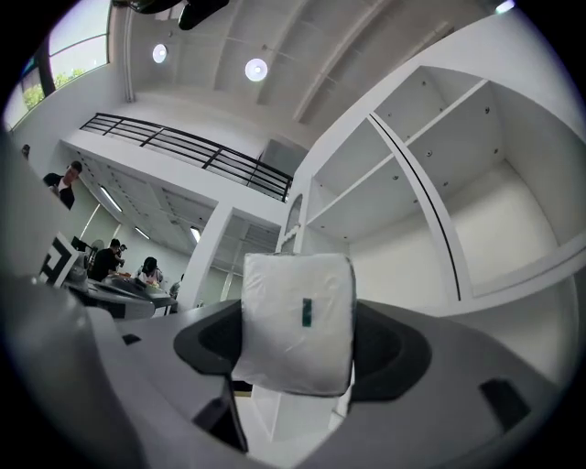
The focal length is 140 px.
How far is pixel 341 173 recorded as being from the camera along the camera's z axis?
2.116 feet

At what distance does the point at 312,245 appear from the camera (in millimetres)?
529

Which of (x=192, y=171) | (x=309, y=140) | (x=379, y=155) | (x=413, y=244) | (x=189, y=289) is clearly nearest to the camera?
(x=413, y=244)

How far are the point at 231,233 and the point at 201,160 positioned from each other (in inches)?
63.57

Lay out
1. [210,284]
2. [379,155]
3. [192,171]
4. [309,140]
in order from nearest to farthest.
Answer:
[379,155]
[192,171]
[309,140]
[210,284]

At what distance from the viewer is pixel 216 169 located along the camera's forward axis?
224.1cm

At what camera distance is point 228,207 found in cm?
180.9

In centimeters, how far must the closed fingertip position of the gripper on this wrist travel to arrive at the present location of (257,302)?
3.7

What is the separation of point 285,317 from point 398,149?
0.38 metres

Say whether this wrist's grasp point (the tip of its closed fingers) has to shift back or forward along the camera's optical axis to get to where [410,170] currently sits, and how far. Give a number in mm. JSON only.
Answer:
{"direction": "forward", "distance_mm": 96}

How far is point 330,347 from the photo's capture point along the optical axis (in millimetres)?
65

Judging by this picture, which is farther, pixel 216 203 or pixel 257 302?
pixel 216 203

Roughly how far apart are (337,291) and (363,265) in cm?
52.3

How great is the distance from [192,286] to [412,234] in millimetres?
1835

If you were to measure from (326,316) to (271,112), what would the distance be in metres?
4.22

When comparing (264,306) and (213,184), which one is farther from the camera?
(213,184)

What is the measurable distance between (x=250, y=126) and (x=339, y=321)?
4.17 metres

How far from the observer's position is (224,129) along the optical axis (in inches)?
111.23

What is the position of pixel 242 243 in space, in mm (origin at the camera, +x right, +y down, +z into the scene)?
(-1293, 227, 3281)

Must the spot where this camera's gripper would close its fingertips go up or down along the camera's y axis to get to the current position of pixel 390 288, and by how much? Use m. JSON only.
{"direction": "down", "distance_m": 0.122}

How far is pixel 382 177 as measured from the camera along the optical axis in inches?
11.96

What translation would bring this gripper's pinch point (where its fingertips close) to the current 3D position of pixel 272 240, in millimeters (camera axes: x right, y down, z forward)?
(-490, 91, 2943)

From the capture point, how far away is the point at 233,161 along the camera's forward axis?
243.0cm

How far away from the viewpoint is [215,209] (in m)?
1.71

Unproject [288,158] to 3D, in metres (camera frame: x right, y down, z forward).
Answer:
(-0.174, -2.253, 3.801)

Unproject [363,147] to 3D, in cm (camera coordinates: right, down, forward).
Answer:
(29.7, -37.4, 50.2)

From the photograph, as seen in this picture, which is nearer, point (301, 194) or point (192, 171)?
point (301, 194)
